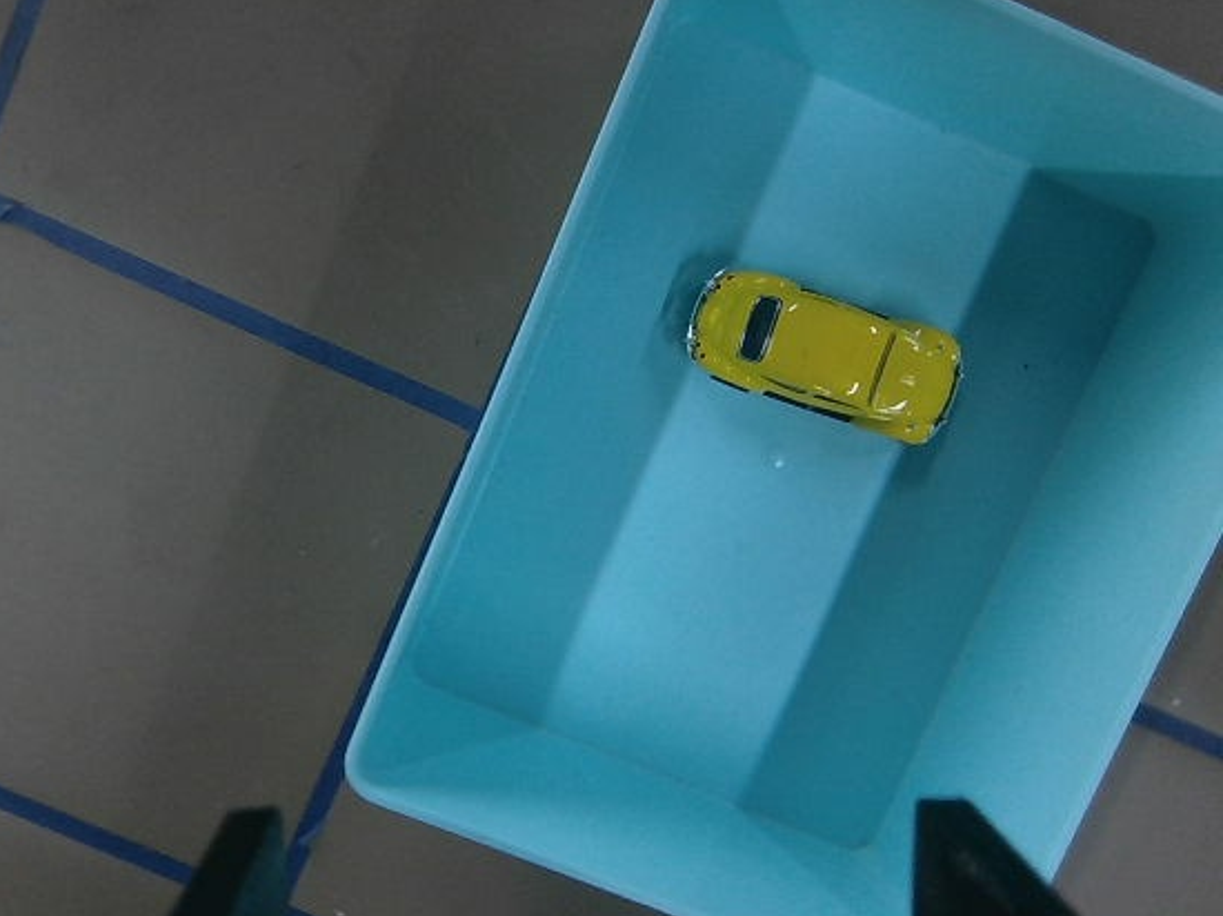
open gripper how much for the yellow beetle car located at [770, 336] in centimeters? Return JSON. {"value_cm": 4}
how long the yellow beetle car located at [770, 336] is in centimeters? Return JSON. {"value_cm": 11}
